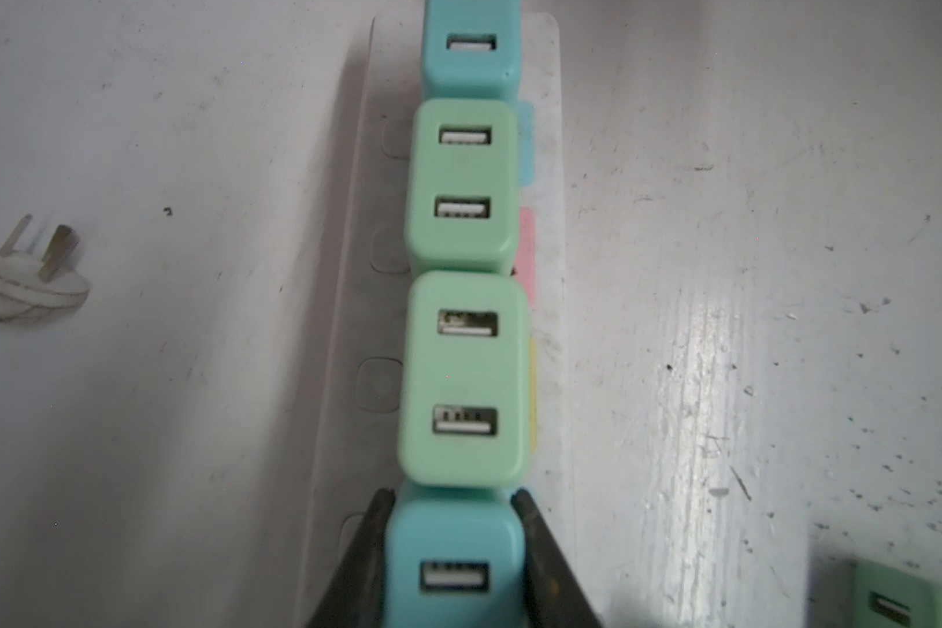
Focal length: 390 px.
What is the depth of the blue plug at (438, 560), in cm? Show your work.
Actual size ≈ 2.5 cm
Endpoints: (385, 560), (523, 560)
Size in the image = 523 - 385 = 138 px
Distance from the camera = focal length * actual size / size in the image = 390 * 2.5 / 138 = 7.1 cm
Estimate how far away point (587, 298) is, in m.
0.159
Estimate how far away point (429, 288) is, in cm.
8.3
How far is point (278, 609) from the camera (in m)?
0.132
